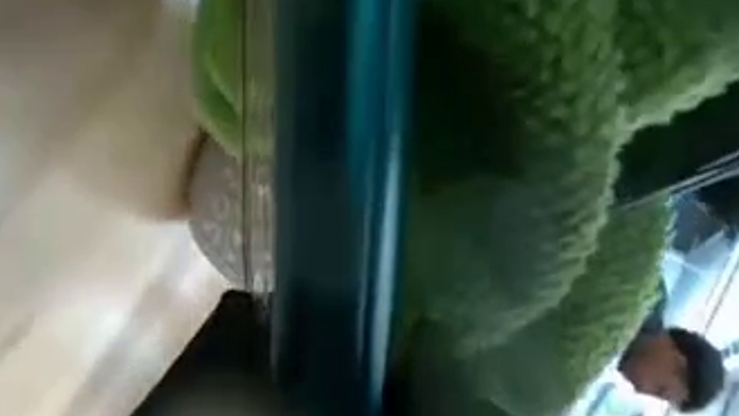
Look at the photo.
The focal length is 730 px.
what depth is the point at (174, 95) at
Use a full sentence.
The distance from the camera to the point at (174, 95) is 0.228m.
What's the distance to the point at (670, 37) from the camera position? Tell me briefly.
The point at (670, 37) lies at roughly 0.096m from the camera.
Quick one: depth of the point at (68, 149)? Use a full sentence.
In this image, the depth of the point at (68, 149) is roughly 0.188m.
In this image, which is closer: the point at (286, 115) or the point at (187, 7)? Use a full sentence.
Comparing how far the point at (286, 115) and the point at (187, 7) are from the camera, the nearer is the point at (286, 115).
What's the depth to the point at (639, 39)? Tell me briefly.
The depth of the point at (639, 39) is 0.097m.
If I'm looking through this camera, how far away is the point at (95, 225)? Use a full sentence.
As far as I can tell, the point at (95, 225) is 0.222m from the camera.
I'm wondering how far the point at (670, 37) is from the point at (639, 39). Use a full sentence.
distance from the point at (639, 39) to the point at (670, 37) is roughly 0.003m
